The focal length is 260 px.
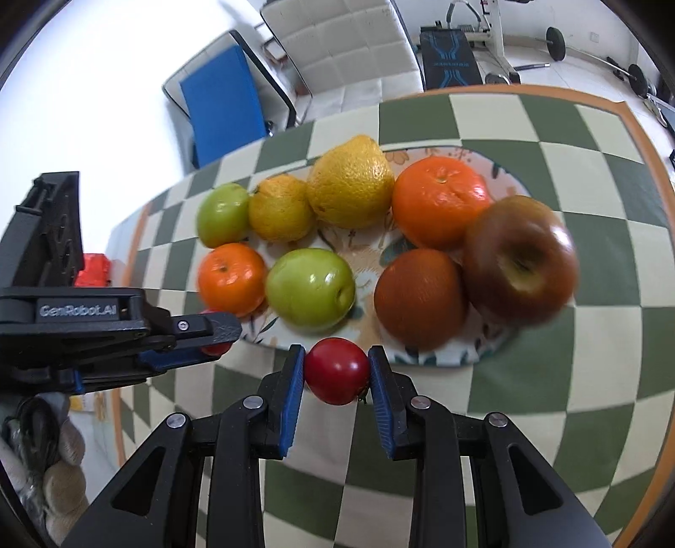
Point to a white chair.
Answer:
[346, 51]

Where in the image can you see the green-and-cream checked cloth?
[570,380]

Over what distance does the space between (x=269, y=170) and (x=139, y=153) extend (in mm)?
801

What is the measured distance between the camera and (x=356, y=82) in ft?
2.249

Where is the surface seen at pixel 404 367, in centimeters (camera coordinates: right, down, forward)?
(4.8, 5.6, 16.9)

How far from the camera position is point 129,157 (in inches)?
23.99

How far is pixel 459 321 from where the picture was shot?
12.0cm

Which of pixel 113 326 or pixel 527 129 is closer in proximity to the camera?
pixel 113 326

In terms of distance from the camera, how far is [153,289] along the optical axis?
1.109 ft

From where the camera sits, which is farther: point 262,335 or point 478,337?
point 262,335

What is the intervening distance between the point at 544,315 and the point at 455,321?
0.150 ft

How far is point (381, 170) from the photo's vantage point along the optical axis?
15.1cm

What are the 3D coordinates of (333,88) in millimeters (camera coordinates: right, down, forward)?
(-6, -692, 719)

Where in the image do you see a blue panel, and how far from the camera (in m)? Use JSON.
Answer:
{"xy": [224, 106], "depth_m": 0.652}

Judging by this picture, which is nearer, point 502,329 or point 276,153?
point 502,329

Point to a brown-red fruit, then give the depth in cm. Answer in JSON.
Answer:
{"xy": [420, 295], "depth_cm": 12.1}

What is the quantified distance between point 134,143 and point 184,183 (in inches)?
24.04

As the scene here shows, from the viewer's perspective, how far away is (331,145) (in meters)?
0.245

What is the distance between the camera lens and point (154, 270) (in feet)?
1.145

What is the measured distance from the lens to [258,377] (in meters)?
0.216

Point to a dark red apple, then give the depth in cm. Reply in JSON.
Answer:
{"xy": [521, 264], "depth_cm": 8.5}

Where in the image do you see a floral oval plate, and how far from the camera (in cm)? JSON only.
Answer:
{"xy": [443, 358], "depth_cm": 13.5}

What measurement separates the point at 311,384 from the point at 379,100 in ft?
2.639
